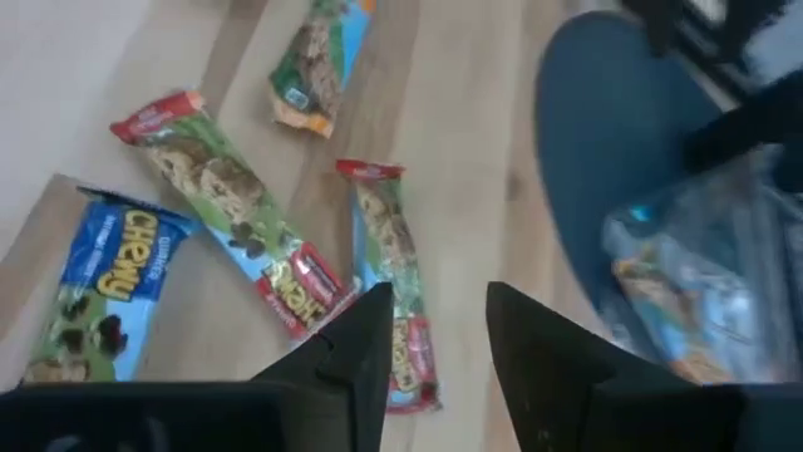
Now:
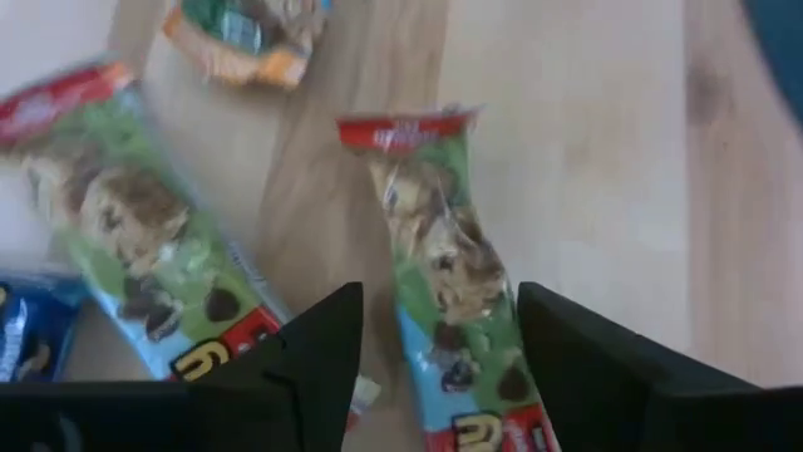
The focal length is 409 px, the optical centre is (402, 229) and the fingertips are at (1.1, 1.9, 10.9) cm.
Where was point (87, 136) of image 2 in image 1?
[198, 140]
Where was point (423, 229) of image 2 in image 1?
[381, 223]
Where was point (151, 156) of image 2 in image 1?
[236, 157]
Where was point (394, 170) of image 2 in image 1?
[368, 190]
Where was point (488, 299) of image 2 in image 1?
[407, 263]
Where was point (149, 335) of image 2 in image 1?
[248, 256]
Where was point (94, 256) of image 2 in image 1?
[210, 210]
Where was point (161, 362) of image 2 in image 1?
[255, 270]
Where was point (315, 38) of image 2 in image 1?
[337, 112]
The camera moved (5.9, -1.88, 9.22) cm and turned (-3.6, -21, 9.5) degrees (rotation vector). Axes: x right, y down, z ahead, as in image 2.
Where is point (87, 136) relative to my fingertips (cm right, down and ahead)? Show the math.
In image 1: (198, 140)
Lens distortion: small
Without the rotation = (198, 140) rotated by (3.6, 21, -9.5) degrees = (348, 144)
Parallax in x = 348 − 87 = 261 px
Pixels from centre = 348 − 402 = -54 px
Depth = (focal length × move right − pixels from centre × move ahead) ÷ parallax = (409 × 5.9 − (-54) × 9.22) ÷ 261 = (2413.1 − (-497.88)) ÷ 261 = 2910.98 ÷ 261 = 11.2 cm
Right of the camera ≈ -8.8 cm
Down from the camera ≈ -2.6 cm
From the fingertips = (right, down, depth) − fingertips = (-8.8, -2.6, 11.2) − (1.1, 1.9, 10.9) = (-9.9, -4.5, 0.3) cm
Between the fingers? no
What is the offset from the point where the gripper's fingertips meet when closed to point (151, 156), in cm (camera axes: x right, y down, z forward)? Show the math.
In image 1: (236, 157)
Lens distortion: small
Without the rotation = (236, 157) rotated by (3.6, 21, -9.5) degrees = (382, 151)
Parallax in x = 382 − 151 = 231 px
Pixels from centre = 382 − 402 = -20 px
Depth = (focal length × move right − pixels from centre × move ahead) ÷ parallax = (409 × 5.9 − (-20) × 9.22) ÷ 231 = (2413.1 − (-184.4)) ÷ 231 = 2597.5 ÷ 231 = 11.2 cm
Right of the camera = (x − centre x) × depth ÷ focal length = (151 − 402) × 11.2 ÷ 409 = -6.9 cm
Down from the camera = (y − centre y) × depth ÷ focal length = (156 − 229) × 11.2 ÷ 409 = -2.0 cm
From the fingertips = (right, down, depth) − fingertips = (-6.9, -2.0, 11.2) − (1.1, 1.9, 10.9) = (-8.0, -3.9, 0.3) cm
Between the fingers? no
